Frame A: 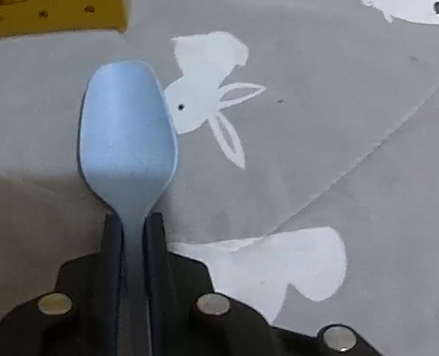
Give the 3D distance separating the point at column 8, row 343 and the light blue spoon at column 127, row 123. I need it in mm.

~98 mm

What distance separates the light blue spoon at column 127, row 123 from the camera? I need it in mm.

~145 mm

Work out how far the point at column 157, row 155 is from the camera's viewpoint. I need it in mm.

~141 mm

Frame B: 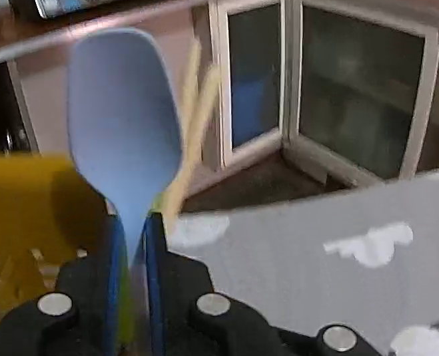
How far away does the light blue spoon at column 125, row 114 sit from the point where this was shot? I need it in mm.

~110 mm

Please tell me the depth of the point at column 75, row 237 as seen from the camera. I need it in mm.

~168 mm

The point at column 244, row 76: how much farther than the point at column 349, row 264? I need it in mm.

~1019 mm

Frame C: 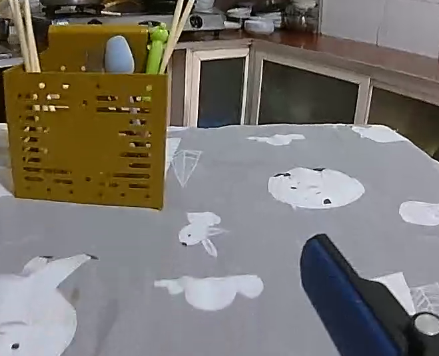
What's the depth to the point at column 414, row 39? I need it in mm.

~1630 mm

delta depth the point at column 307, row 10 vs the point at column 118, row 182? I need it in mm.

~1502 mm

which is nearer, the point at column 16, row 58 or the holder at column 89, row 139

The holder at column 89, row 139

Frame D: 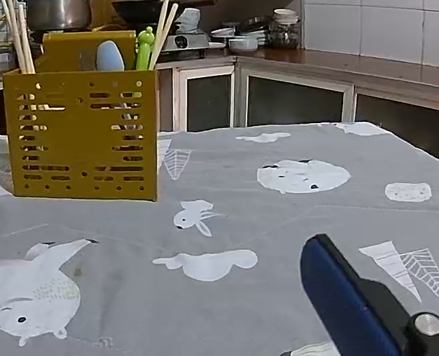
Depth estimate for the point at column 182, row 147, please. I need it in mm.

~539 mm

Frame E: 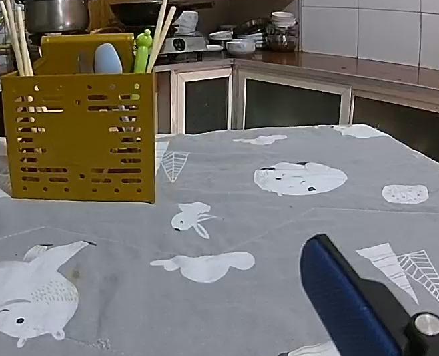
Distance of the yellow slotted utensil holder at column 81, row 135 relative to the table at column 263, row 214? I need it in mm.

~192 mm

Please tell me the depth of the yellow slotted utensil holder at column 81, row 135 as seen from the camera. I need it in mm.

~381 mm

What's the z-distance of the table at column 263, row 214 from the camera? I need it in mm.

~395 mm

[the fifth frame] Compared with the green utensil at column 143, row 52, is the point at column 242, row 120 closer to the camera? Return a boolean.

False

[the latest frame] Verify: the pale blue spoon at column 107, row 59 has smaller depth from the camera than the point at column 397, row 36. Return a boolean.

True

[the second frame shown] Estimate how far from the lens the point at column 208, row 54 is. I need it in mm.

~1194 mm

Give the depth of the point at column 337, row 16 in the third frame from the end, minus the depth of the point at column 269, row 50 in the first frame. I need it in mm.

1721 mm

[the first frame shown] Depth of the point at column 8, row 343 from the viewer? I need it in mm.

~60 mm

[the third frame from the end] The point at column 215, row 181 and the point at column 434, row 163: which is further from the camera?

The point at column 434, row 163

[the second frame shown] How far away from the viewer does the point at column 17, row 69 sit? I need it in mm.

~849 mm

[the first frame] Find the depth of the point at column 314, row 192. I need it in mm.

~144 mm

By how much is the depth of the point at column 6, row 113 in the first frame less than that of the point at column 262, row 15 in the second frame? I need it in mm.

1094 mm

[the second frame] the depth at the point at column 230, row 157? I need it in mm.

~1459 mm

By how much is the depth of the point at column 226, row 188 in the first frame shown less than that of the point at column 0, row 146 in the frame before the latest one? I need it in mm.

361 mm

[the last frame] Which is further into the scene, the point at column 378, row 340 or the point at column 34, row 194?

The point at column 34, row 194

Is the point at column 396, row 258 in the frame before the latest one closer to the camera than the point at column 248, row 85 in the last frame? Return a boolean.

True

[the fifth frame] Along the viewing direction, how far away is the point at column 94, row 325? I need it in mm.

~240 mm

